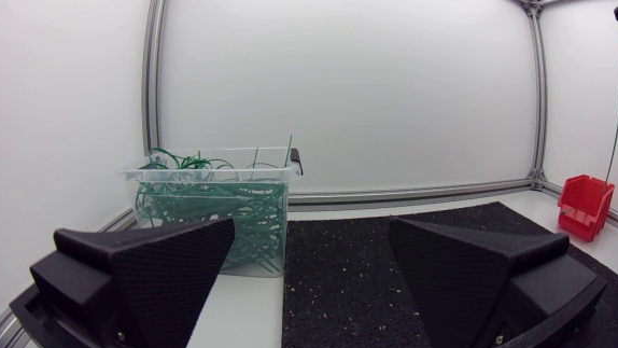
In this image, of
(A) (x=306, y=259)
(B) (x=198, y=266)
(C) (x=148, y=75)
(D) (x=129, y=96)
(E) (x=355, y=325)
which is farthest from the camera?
(C) (x=148, y=75)

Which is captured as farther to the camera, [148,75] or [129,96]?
[148,75]

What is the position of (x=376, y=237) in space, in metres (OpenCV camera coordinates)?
(0.129, 0.123, 0.447)

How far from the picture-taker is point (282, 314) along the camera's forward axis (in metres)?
0.262

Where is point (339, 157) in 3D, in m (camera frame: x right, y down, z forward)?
(0.080, -0.042, 0.633)

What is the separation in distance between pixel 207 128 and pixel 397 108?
1.666 ft

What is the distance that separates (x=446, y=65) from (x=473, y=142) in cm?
26.1

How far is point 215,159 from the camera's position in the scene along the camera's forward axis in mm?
439

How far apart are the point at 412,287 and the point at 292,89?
0.563 meters

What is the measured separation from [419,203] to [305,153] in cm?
34.6

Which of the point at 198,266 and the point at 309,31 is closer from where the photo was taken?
the point at 198,266

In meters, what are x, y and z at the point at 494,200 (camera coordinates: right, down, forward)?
(0.587, 0.096, 0.609)

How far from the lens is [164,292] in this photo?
60 millimetres

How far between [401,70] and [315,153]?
1.061ft

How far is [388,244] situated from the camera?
16.48 inches

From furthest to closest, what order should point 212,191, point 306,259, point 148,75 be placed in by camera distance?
point 148,75
point 306,259
point 212,191

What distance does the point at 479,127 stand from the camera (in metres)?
0.637

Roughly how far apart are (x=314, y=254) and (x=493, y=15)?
0.947 m

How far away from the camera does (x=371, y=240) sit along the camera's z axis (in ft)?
1.422

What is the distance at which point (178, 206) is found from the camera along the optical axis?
30.1 cm

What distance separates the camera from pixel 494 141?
0.654 metres

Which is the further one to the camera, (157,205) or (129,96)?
(129,96)

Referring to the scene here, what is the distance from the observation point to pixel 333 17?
53.4cm
